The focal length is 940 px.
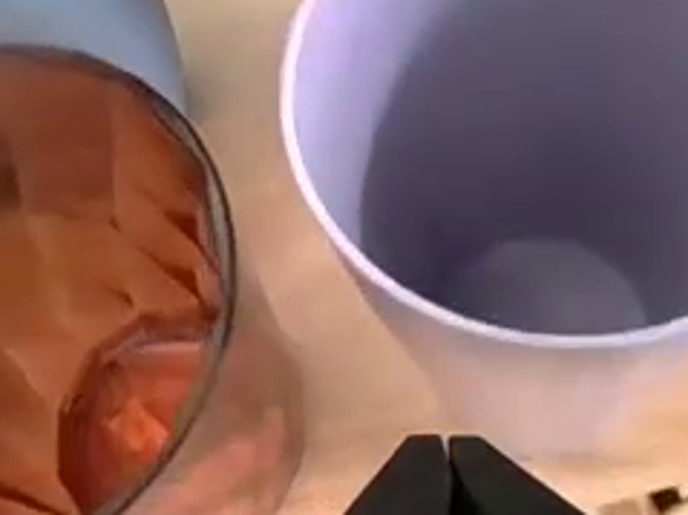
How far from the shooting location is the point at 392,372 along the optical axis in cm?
24.8

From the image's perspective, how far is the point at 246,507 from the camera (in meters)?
0.205

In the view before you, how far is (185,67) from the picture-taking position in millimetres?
295

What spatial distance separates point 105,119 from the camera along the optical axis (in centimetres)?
16.9

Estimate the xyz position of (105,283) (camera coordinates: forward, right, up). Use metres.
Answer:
(0.233, -0.059, -0.007)

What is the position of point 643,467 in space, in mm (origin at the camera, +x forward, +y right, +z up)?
(228, 75, -52)

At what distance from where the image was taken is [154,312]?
0.251 metres

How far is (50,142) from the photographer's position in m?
0.181

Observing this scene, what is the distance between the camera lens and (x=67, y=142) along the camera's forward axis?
181 mm

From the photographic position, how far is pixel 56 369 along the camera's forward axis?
0.242 m

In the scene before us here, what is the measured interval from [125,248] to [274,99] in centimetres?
8.5

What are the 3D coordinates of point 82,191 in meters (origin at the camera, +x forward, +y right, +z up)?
(0.197, -0.054, 0.013)

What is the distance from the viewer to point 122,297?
9.50 inches
